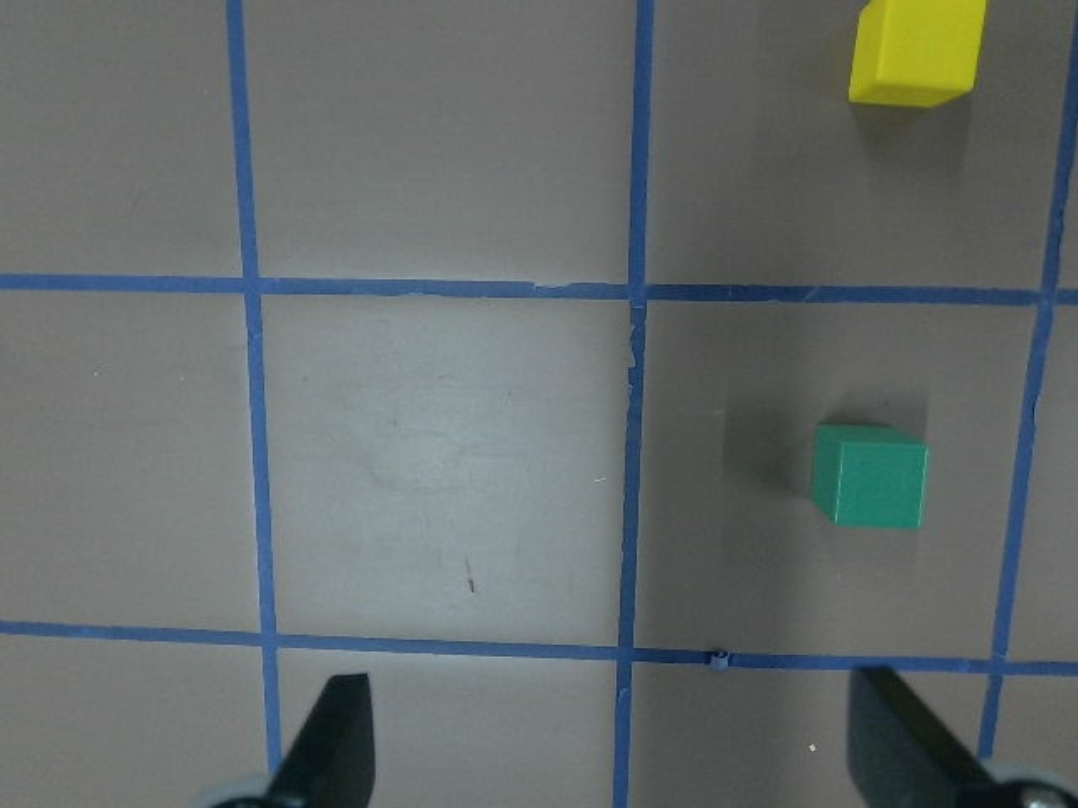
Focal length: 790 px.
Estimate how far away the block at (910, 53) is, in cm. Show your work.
True size: about 6.0 cm
Edge pixels: (854, 53), (977, 53)
Size in pixels = 977 - 854 = 123 px
Depth = focal length * true size / size in pixels = 790 * 6.0 / 123 = 38.5 cm
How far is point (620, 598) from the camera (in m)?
0.516
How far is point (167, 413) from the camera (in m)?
0.505
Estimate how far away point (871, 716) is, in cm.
12.5
